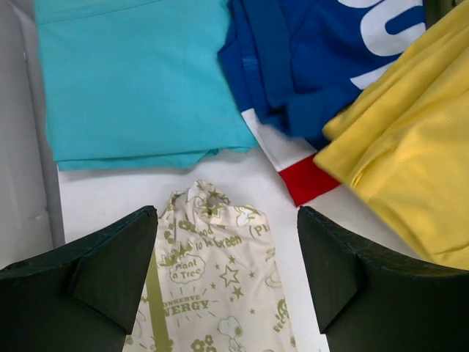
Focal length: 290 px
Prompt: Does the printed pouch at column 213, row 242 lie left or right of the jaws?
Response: left

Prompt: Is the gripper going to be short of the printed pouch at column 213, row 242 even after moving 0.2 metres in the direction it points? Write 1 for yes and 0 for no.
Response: 0

